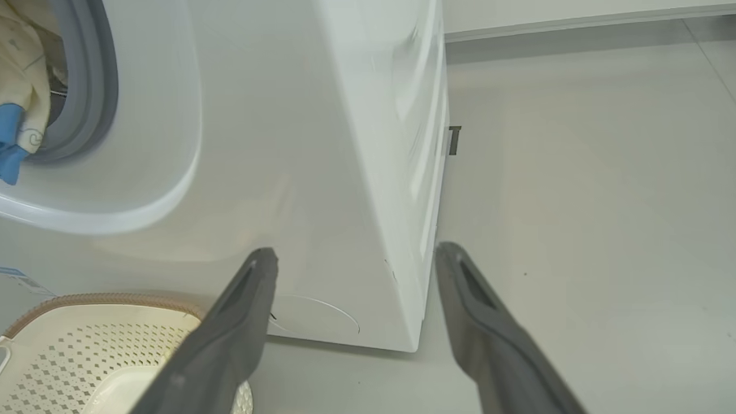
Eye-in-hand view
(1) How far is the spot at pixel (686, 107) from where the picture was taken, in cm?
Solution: 57.8 cm.
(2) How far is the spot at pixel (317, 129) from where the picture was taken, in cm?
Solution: 20.6 cm.
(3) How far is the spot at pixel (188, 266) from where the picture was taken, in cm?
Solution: 35.2 cm.
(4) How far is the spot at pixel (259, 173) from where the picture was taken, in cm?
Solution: 24.1 cm.
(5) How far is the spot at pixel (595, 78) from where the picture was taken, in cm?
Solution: 66.2 cm.
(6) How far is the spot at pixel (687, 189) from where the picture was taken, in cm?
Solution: 48.9 cm.
